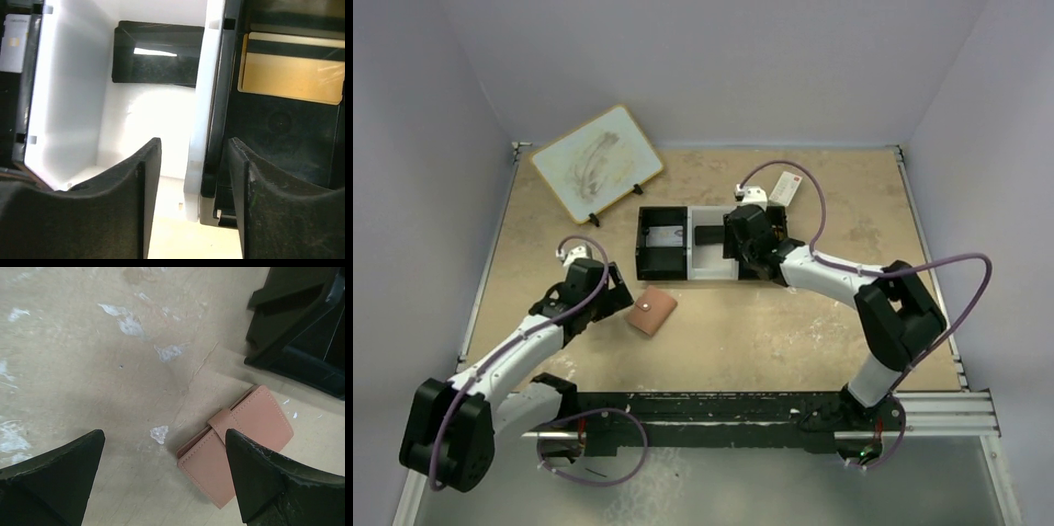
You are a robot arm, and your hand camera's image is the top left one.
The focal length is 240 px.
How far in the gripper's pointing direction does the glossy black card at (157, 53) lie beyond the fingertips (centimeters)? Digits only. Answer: 10.5
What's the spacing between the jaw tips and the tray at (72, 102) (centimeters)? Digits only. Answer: 10.6
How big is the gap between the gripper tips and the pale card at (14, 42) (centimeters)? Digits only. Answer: 22.1
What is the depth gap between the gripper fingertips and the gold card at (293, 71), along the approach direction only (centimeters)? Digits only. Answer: 8.6
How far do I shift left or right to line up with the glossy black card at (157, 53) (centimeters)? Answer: left: 3.5
